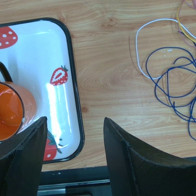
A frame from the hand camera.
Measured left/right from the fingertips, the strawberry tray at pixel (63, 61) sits 2.5 cm to the left.
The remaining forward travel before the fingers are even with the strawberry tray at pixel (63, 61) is 18.7 cm.
